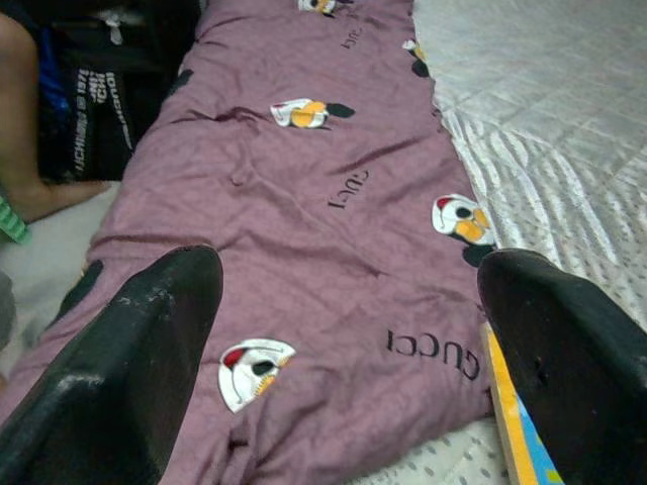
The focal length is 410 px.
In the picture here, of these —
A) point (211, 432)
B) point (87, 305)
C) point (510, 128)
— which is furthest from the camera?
point (510, 128)

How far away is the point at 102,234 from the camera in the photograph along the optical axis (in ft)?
1.656

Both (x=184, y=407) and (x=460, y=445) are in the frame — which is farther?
(x=460, y=445)

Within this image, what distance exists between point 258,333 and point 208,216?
183 mm

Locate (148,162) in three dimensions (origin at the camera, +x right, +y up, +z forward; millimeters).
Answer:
(-262, 120, 602)

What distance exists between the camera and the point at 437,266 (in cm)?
45.8

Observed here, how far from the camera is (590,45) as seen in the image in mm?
944

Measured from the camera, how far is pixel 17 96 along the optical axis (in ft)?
2.727

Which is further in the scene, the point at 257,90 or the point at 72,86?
the point at 72,86

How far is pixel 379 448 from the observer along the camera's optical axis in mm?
313

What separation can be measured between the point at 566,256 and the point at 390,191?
0.233 meters

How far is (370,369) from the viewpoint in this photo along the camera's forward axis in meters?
0.338

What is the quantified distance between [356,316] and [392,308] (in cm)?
3.8

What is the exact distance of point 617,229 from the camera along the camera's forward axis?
544 mm

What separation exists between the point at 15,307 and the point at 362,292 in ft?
2.779

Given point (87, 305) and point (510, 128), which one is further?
point (510, 128)

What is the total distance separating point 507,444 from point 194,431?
252mm

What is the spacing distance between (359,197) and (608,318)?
47.9 cm

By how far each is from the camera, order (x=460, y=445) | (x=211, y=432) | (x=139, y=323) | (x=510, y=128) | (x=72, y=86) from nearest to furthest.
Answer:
(x=139, y=323) → (x=211, y=432) → (x=460, y=445) → (x=510, y=128) → (x=72, y=86)

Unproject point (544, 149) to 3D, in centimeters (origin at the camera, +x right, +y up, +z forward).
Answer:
(35.4, 15.5, 66.5)

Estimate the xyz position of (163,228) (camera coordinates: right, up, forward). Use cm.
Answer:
(-19.5, 1.8, 49.1)

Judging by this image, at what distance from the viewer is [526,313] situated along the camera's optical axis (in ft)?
0.260

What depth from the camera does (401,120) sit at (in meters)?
0.666
